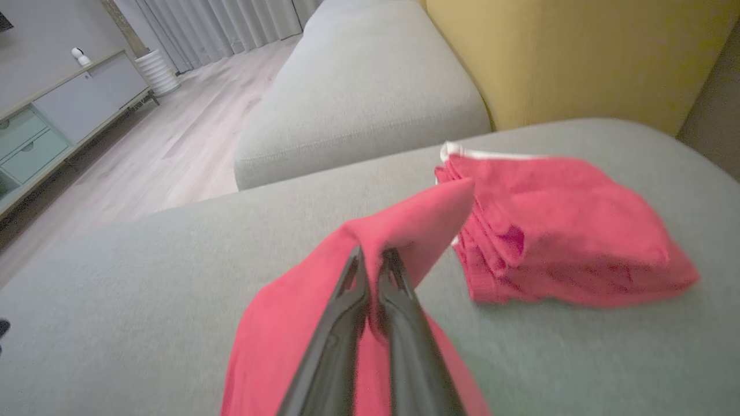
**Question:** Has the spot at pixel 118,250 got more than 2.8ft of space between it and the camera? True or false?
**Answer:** false

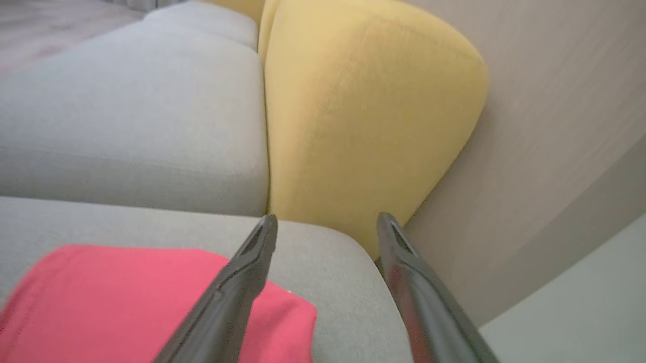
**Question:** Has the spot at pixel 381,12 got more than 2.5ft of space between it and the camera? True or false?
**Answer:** false

